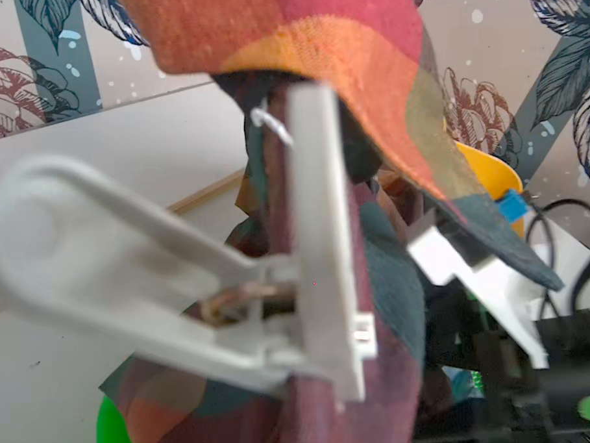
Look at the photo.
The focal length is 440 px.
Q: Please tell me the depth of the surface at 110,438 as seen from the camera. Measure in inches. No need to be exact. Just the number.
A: 13
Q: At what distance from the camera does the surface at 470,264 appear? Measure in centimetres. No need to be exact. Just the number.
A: 22
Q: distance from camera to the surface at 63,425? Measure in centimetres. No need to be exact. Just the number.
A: 43
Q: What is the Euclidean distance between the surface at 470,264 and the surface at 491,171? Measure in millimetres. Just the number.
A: 568
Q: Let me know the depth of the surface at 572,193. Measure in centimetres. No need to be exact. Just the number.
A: 78
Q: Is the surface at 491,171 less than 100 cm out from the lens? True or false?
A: true
